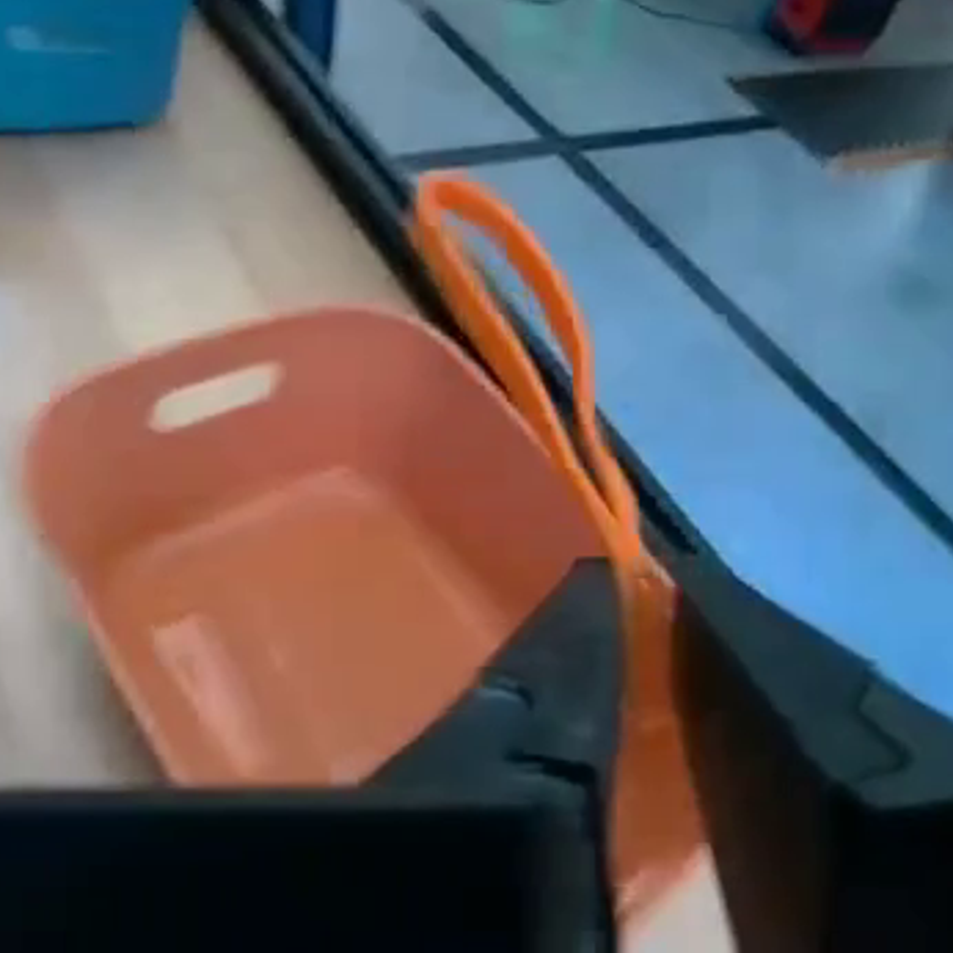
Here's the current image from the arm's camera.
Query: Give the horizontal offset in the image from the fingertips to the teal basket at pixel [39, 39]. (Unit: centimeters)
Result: For the teal basket at pixel [39, 39]: 18.2 centimeters left.
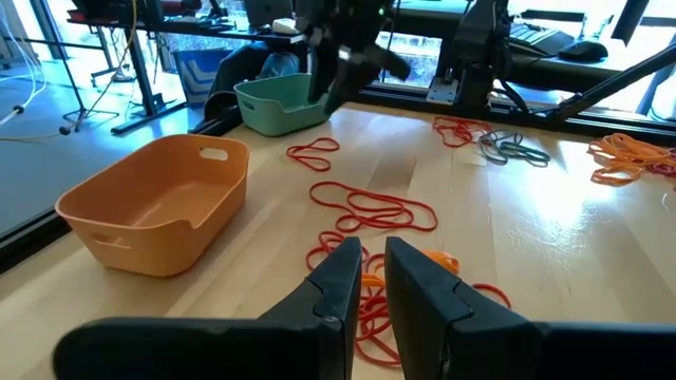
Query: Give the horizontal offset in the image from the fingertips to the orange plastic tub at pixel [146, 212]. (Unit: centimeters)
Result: For the orange plastic tub at pixel [146, 212]: 20.2 centimeters left.
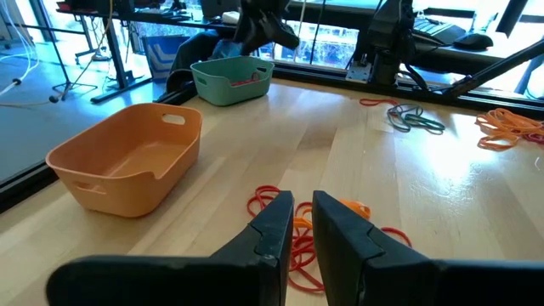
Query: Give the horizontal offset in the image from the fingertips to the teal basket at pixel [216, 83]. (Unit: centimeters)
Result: For the teal basket at pixel [216, 83]: 11.4 centimeters left.
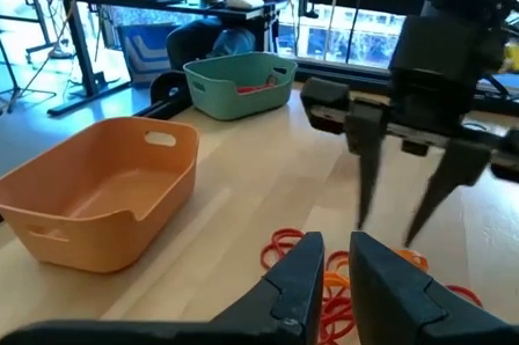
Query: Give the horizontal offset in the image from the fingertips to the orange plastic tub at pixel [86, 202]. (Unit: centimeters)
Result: For the orange plastic tub at pixel [86, 202]: 20.2 centimeters left.
